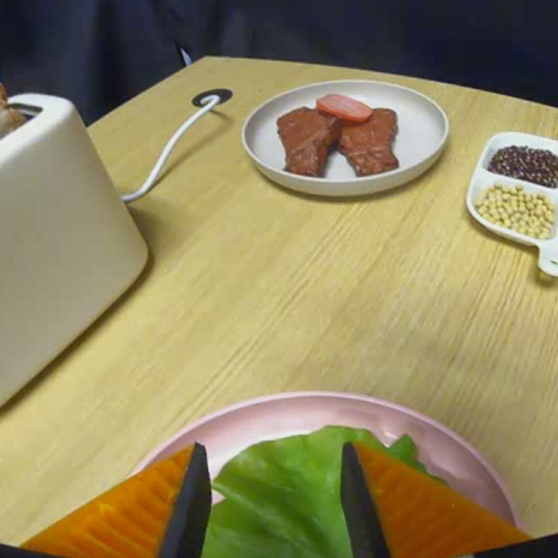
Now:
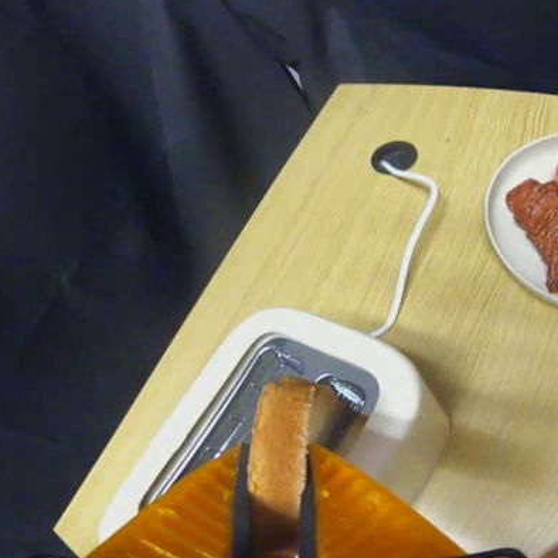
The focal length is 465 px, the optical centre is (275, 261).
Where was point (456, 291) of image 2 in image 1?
[208, 176]
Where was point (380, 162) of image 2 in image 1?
[199, 100]
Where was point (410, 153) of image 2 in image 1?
[226, 96]
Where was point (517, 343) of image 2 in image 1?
[237, 215]
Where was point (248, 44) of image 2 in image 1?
[154, 23]
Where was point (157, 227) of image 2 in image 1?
hidden
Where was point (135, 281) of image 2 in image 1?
out of view
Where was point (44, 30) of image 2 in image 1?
out of view
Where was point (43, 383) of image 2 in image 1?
out of view
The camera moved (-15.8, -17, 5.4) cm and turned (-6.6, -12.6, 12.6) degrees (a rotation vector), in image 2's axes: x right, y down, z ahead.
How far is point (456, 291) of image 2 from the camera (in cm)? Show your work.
Match in image 1: (208, 176)
Lens distortion: too large to triangulate
Depth ~ 39.0 cm
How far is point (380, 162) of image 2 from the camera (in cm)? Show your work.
Match in image 1: (199, 100)
Lens distortion: too large to triangulate
Depth ~ 51.6 cm
